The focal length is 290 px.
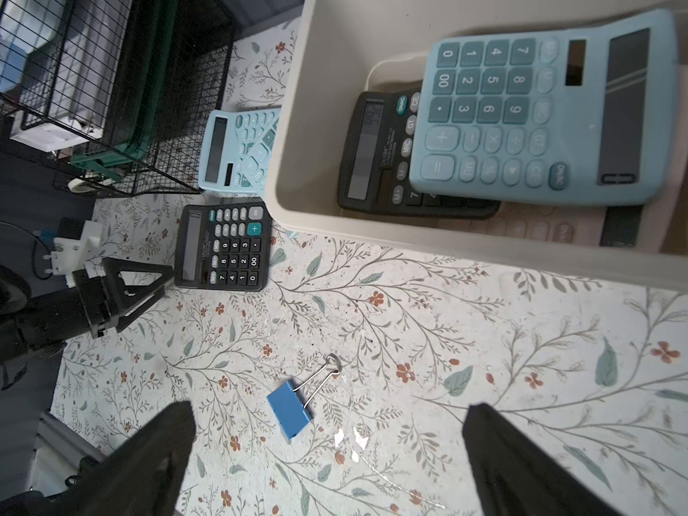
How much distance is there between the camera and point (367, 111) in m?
0.296

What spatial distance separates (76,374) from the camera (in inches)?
23.07

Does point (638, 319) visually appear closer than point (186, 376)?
Yes

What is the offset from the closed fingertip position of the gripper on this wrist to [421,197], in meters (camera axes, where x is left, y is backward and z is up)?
(-0.071, -0.159, 0.099)

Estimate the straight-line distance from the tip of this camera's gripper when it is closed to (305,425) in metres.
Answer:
0.273

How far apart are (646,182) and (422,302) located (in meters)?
0.184

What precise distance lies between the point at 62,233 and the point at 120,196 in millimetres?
280

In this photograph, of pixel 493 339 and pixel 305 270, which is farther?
pixel 305 270

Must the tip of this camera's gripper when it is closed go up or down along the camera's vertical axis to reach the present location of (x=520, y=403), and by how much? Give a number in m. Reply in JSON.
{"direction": "down", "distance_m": 0.069}

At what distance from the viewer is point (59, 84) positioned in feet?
1.040

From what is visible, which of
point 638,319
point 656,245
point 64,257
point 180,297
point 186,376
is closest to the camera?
point 656,245

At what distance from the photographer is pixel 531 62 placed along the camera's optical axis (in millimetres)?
211

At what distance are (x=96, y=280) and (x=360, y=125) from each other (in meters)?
0.353

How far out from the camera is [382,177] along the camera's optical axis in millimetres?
281

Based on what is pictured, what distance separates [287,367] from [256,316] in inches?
3.21

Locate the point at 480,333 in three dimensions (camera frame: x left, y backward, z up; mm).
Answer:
(-129, -283, -67)

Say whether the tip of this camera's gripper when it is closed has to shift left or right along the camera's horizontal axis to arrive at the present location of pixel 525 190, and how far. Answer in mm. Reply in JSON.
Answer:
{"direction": "right", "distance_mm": 128}

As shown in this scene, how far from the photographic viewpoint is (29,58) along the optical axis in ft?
1.084

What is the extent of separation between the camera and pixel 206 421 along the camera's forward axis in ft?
1.358

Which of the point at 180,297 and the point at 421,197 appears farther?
the point at 180,297

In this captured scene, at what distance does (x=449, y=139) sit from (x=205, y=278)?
36.5 centimetres

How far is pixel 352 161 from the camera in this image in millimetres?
293

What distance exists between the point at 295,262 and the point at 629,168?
0.321 metres

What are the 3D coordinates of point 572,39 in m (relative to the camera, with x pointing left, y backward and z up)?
(-0.159, -0.206, 0.142)

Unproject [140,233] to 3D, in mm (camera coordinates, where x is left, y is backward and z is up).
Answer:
(402, -553, 46)

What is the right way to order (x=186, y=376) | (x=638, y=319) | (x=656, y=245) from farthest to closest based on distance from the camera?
(x=186, y=376)
(x=638, y=319)
(x=656, y=245)

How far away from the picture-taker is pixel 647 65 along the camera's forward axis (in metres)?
0.185
